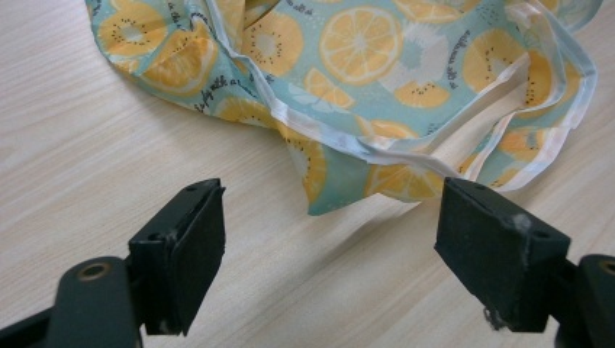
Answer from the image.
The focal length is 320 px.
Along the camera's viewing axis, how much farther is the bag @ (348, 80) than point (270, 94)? around 1.9 in
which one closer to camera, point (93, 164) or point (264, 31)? point (93, 164)
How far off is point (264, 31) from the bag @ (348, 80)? around 2.6 in
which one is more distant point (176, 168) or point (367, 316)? point (176, 168)
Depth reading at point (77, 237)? around 6.2 in
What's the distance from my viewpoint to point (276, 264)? around 5.8 in
